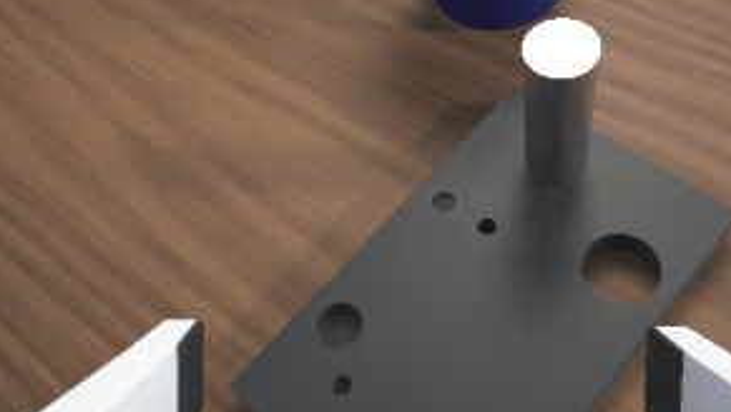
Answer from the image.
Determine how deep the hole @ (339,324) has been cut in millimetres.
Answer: 8 millimeters
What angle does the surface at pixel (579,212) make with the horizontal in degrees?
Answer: 0°
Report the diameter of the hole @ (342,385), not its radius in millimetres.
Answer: 7 millimeters
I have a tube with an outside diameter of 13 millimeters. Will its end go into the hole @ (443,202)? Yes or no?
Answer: No
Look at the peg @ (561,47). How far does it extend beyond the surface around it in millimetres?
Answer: 68 millimeters
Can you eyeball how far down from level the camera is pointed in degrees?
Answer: 59°
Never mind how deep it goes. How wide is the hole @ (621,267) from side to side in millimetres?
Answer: 27 millimeters
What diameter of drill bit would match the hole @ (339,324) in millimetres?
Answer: 17 millimeters
